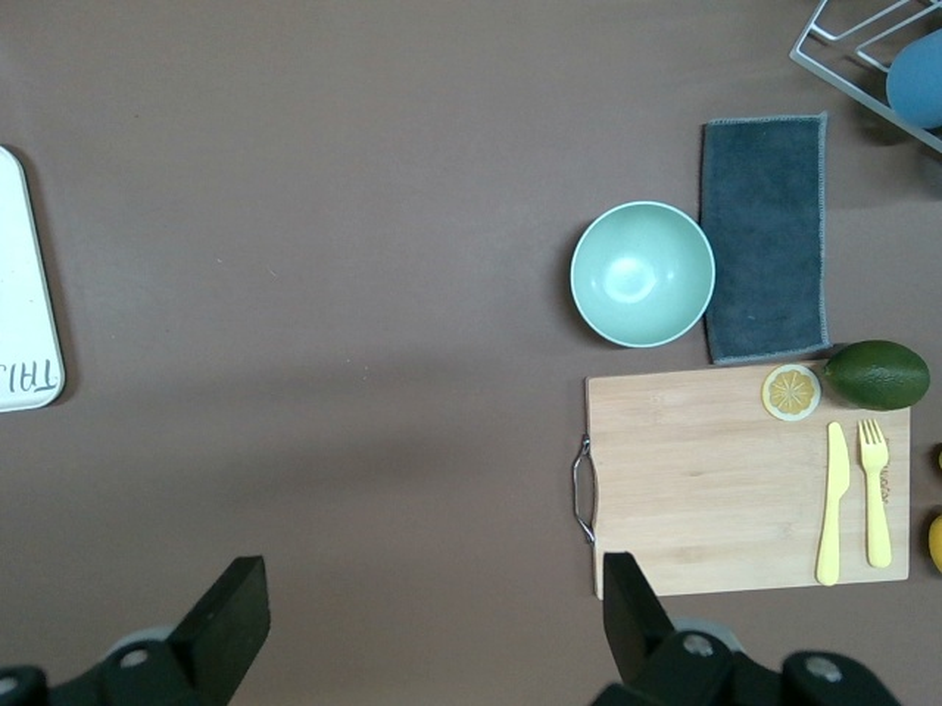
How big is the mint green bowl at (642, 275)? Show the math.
True size ≈ 13.4 cm
Edges: (643, 202), (643, 346)
Apparent size = 346 - 202 = 144 px
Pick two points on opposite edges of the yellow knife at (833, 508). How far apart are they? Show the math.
True size ≈ 16.8 cm
Edges: (827, 585), (840, 426)
Apparent size = √((840 - 827)² + (585 - 426)²) = 160 px
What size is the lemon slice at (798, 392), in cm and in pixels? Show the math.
True size ≈ 5.8 cm
Edges: (763, 392), (820, 392)
Apparent size = 820 - 763 = 57 px
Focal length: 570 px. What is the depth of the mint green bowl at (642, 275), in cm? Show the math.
Depth = focal length · true size / apparent size = 570 · 13.4 / 144 = 53.0 cm
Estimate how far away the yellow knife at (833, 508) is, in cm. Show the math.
Depth = focal length · true size / apparent size = 570 · 16.8 / 160 = 59.9 cm
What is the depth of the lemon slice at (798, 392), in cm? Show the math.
Depth = focal length · true size / apparent size = 570 · 5.8 / 57 = 58.0 cm
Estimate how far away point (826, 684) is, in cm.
9.1
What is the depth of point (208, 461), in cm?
58.9
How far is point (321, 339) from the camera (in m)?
0.577
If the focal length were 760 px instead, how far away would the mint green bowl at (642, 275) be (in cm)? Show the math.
Depth = focal length · true size / apparent size = 760 · 13.4 / 144 = 70.7 cm
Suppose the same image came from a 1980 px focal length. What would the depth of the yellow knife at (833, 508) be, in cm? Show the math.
Depth = focal length · true size / apparent size = 1980 · 16.8 / 160 = 207.9 cm
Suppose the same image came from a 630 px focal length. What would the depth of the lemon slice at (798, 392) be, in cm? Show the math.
Depth = focal length · true size / apparent size = 630 · 5.8 / 57 = 64.1 cm
